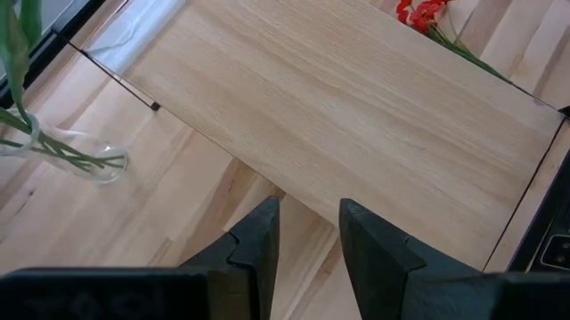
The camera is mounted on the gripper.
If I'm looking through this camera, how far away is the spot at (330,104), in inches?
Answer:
10.2 in.
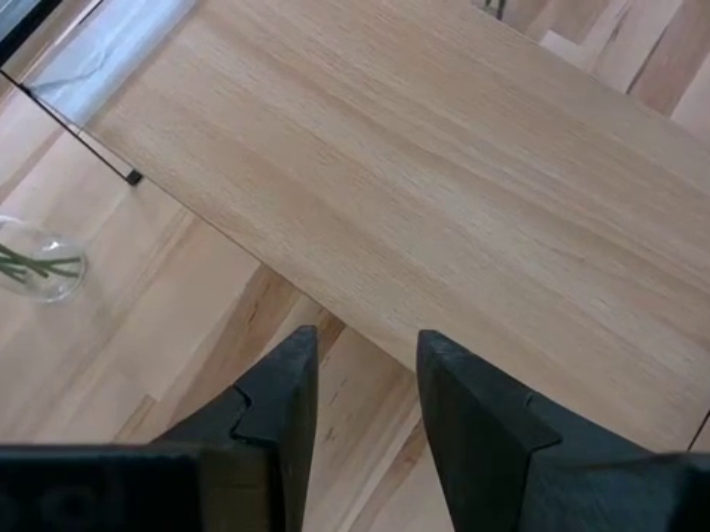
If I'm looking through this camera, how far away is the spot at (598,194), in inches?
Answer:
10.3 in.
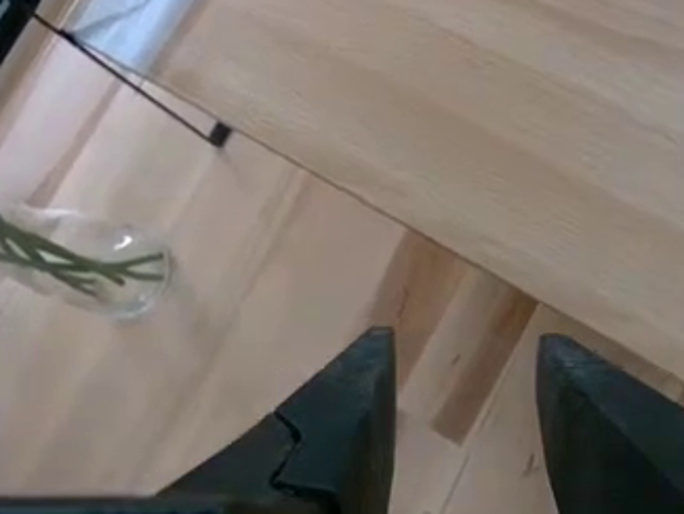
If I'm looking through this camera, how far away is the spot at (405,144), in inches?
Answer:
10.2 in.
